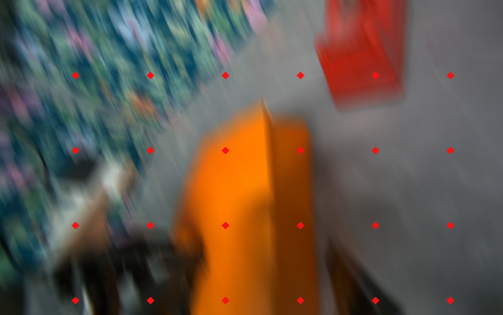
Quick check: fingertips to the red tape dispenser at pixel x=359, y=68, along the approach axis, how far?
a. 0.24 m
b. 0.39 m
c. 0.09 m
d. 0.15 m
c
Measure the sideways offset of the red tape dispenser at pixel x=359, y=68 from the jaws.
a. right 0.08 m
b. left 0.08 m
a
